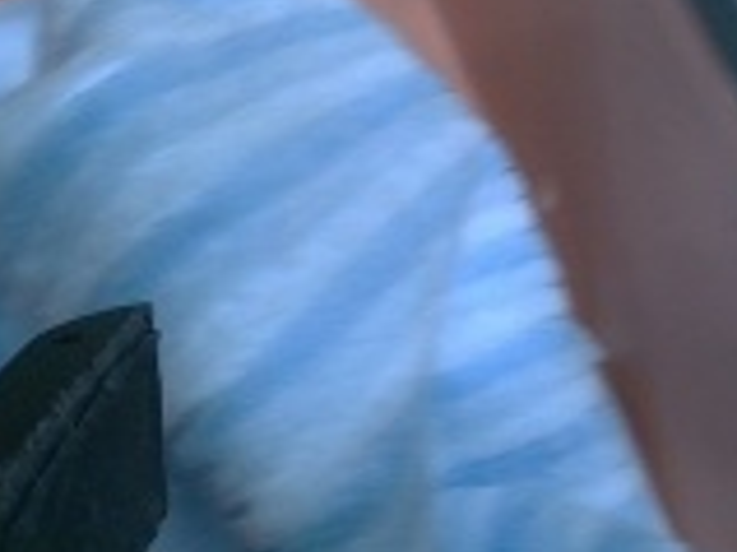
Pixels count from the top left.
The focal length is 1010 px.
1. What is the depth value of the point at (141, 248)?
0.14 m, roughly.
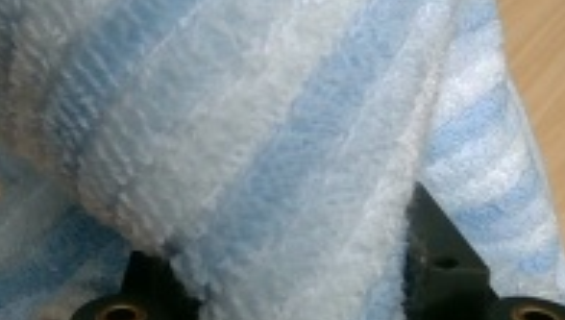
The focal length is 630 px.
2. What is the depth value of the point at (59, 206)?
0.10 m, roughly.
